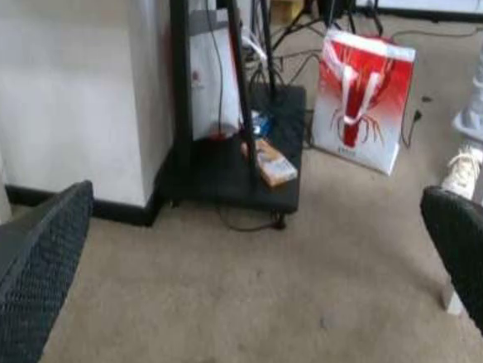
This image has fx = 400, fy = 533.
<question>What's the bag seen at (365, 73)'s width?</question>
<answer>0.28 m</answer>
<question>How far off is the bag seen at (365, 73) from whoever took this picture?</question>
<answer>1.26 m</answer>
